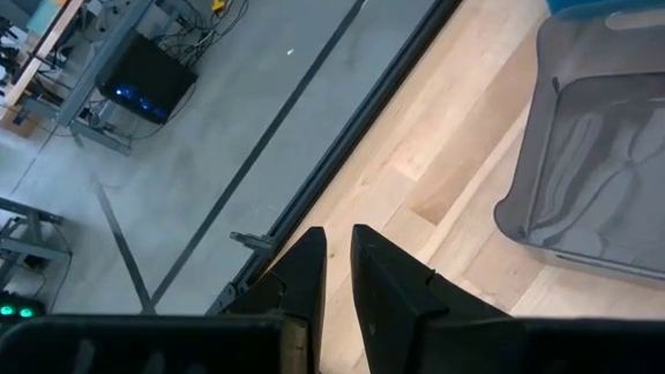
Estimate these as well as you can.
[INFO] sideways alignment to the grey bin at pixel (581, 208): right: 0.222 m
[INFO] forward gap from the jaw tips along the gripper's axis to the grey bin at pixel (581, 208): 0.184 m
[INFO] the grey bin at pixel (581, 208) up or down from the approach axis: down
